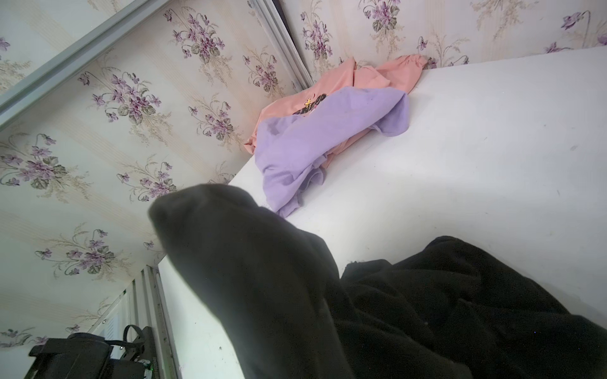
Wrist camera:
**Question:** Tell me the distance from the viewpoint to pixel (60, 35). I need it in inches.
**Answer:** 16.5 inches

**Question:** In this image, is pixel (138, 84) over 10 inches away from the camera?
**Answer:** yes

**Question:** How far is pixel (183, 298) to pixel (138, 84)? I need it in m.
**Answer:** 0.474 meters

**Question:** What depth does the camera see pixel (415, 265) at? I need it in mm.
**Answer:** 218 millimeters

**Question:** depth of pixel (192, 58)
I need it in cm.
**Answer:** 56.4 centimeters

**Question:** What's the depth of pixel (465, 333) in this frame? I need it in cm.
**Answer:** 15.2 centimeters

